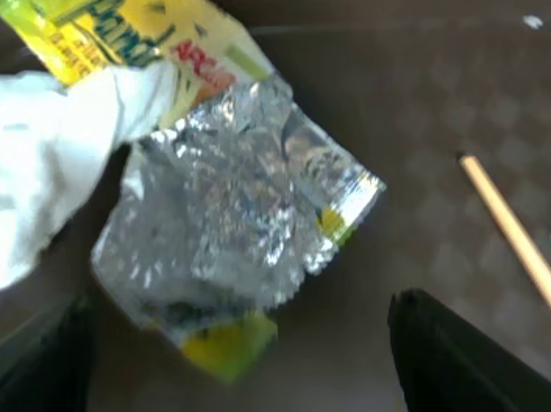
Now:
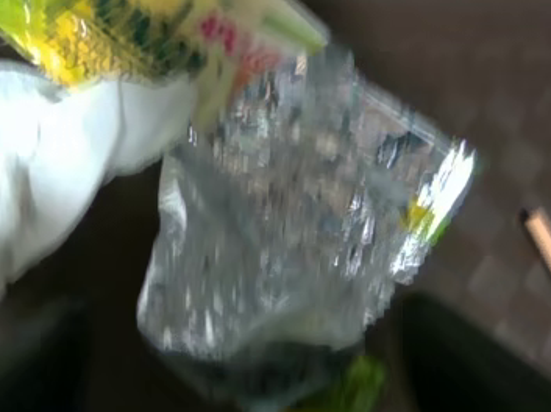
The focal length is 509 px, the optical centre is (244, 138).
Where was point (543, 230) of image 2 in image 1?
[476, 167]
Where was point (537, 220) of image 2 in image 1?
[470, 160]
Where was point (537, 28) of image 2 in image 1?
[470, 0]
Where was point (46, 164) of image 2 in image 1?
[70, 146]
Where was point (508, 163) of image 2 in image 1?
[446, 116]
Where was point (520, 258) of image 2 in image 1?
[458, 192]
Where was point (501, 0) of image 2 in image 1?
out of view
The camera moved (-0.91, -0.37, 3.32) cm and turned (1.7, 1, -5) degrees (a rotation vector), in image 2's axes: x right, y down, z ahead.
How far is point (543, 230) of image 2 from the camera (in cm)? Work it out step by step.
Same point in image 1: (476, 167)
Lens distortion: small
Without the rotation = (476, 167) rotated by (-1.7, -1, 5) degrees = (462, 202)
Disparity in x = 462 − 543 = -81 px
Pixels from centre = 462 − 244 = 218 px
Depth = (focal length × move right − pixels from centre × move ahead) / disparity = (509 × (-0.91) − 218 × 3.32) / (-81) = (-463.19 − 723.76) / (-81) = -1186.95 / (-81) = 14.7 cm
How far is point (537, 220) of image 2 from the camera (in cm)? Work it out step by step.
Same point in image 1: (470, 160)
Lens distortion: small
Without the rotation = (470, 160) rotated by (-1.7, -1, 5) degrees = (457, 194)
Disparity in x = 457 − 537 = -80 px
Pixels from centre = 457 − 244 = 213 px
Depth = (focal length × move right − pixels from centre × move ahead) / disparity = (509 × (-0.91) − 213 × 3.32) / (-80) = (-463.19 − 707.16) / (-80) = -1170.35 / (-80) = 14.6 cm
